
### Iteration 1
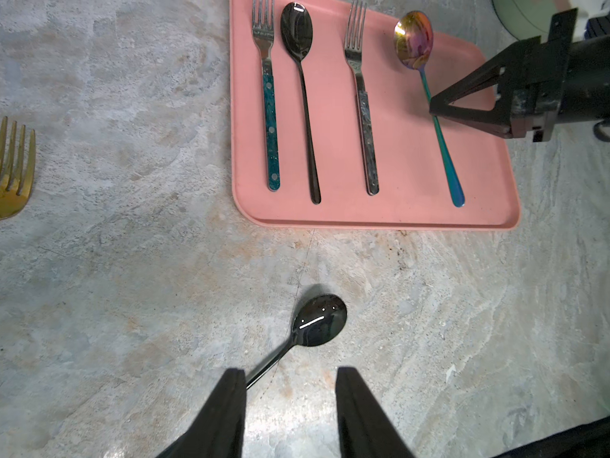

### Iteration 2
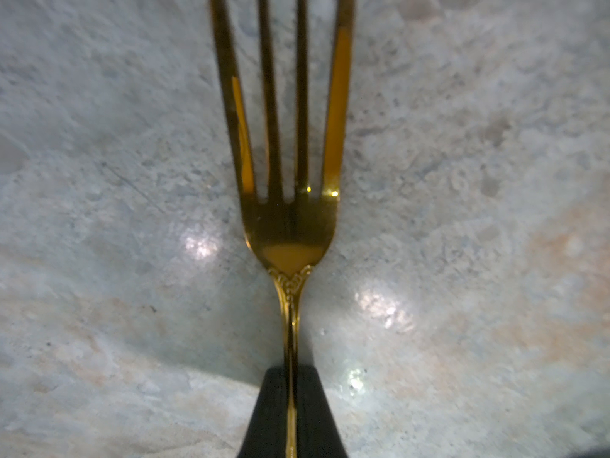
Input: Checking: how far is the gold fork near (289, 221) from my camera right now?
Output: About 0.07 meters.
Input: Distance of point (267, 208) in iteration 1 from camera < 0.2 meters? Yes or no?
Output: No.
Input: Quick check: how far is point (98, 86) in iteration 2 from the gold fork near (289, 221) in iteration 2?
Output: About 0.05 meters.
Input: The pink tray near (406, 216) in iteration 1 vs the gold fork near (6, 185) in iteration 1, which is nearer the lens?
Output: The gold fork.
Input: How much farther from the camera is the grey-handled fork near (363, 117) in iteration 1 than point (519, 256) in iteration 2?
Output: 0.23 meters.
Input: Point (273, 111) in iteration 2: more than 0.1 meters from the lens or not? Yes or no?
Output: No.
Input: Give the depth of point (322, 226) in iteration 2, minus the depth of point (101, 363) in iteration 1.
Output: -0.11 meters.
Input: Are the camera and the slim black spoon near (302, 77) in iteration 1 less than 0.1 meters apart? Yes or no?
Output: No.
